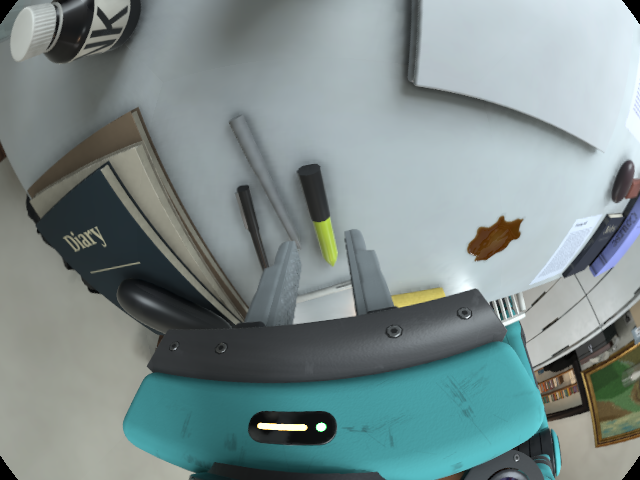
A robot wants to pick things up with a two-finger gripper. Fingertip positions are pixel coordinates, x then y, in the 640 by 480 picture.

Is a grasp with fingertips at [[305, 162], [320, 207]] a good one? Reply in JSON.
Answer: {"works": false, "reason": "finger_hits_object"}

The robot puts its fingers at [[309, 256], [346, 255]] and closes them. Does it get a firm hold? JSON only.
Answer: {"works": false, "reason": "off_balance"}

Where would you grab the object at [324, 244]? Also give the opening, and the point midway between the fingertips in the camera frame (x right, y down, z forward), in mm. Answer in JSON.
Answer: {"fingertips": [[303, 225], [343, 218]], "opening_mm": 38, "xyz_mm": [3, -17, 214]}

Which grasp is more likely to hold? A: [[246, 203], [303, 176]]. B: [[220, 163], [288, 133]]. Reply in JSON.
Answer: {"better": "B", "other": "blocked"}

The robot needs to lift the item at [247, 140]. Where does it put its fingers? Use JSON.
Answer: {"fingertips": [[264, 204], [292, 197]]}

